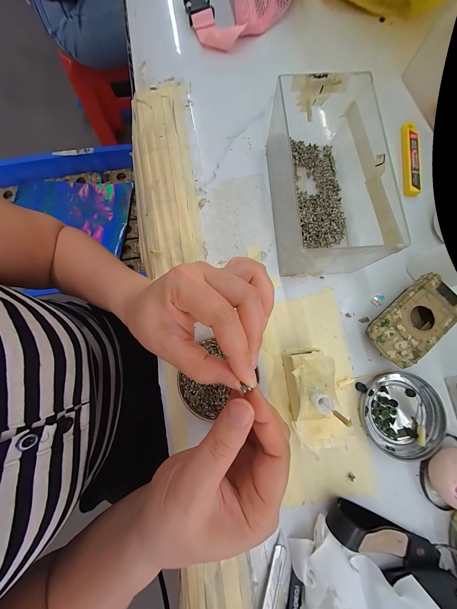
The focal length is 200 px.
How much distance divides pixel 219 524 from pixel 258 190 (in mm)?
298

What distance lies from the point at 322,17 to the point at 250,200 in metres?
0.37

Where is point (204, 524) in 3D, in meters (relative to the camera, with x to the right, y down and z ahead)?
(-0.013, 0.120, 0.108)

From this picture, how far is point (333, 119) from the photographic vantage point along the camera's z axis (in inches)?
8.91

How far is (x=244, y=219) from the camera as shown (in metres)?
0.24

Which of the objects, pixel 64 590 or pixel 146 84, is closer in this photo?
pixel 64 590

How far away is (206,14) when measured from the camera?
28.0 centimetres

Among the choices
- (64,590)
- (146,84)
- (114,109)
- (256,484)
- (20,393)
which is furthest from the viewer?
(114,109)

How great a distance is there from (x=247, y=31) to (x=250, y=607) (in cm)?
64.7

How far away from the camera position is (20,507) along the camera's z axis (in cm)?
14.0

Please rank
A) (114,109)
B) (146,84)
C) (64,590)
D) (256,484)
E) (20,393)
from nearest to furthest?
(256,484) < (20,393) < (64,590) < (146,84) < (114,109)

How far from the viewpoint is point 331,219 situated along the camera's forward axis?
0.23 m

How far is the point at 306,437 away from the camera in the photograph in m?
0.17

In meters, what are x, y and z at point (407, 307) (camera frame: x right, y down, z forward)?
(0.178, 0.003, 0.198)

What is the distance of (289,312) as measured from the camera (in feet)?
0.72

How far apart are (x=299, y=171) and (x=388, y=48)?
0.888 feet

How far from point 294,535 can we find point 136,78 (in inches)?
22.06

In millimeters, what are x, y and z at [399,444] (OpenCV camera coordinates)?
(170, 139, 197)

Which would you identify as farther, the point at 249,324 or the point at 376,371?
the point at 376,371

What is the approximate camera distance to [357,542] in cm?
16.1

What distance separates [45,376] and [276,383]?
20.7 centimetres

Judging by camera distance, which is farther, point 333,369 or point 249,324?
point 333,369

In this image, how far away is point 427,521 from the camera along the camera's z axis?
0.610 feet
